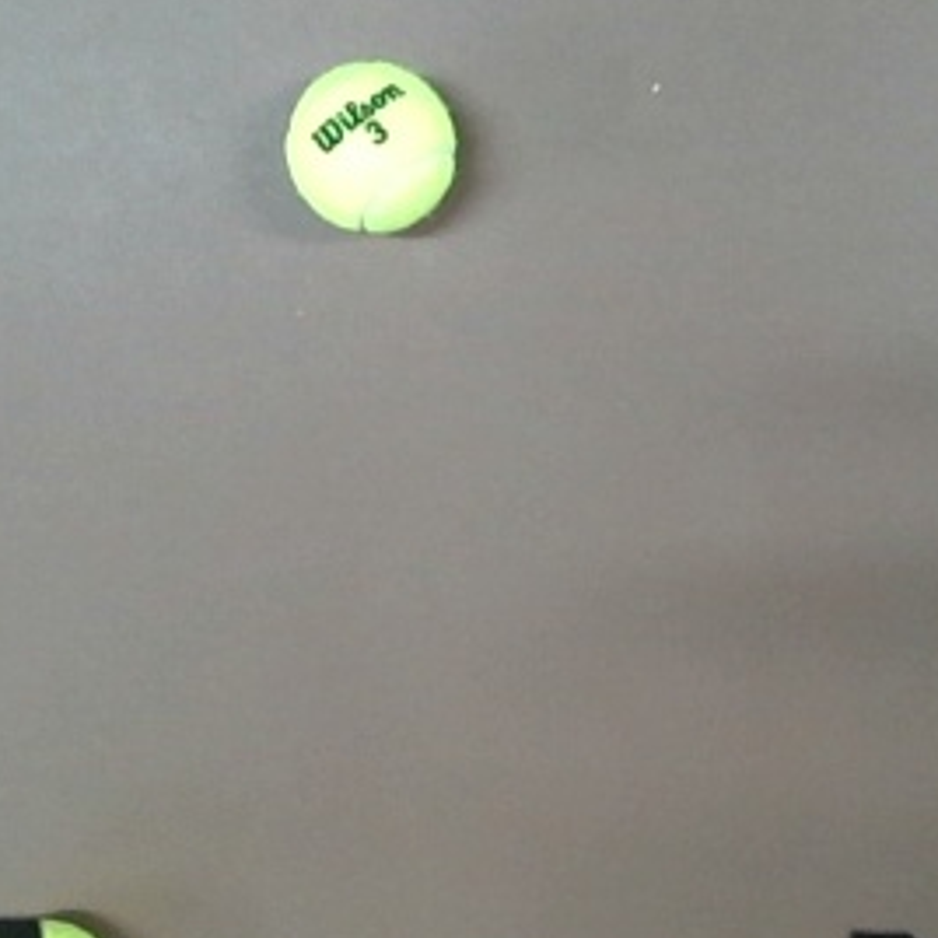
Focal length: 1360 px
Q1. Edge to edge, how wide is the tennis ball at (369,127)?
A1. 65 millimetres

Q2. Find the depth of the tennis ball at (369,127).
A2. 529 millimetres

